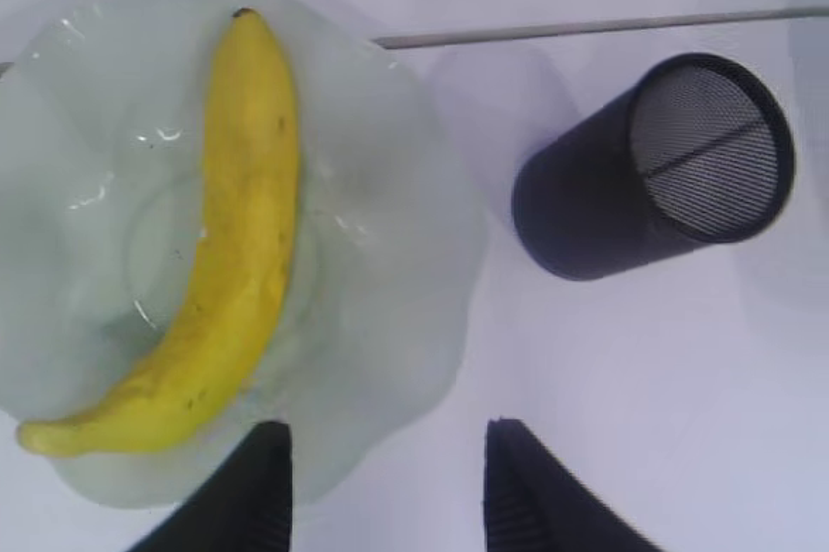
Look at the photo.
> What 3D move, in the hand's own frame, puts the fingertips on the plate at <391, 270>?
right 0.3 centimeters, down 3.3 centimeters, forward 19.6 centimeters
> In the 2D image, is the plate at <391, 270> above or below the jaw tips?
above
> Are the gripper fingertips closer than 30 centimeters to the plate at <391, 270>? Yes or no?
yes
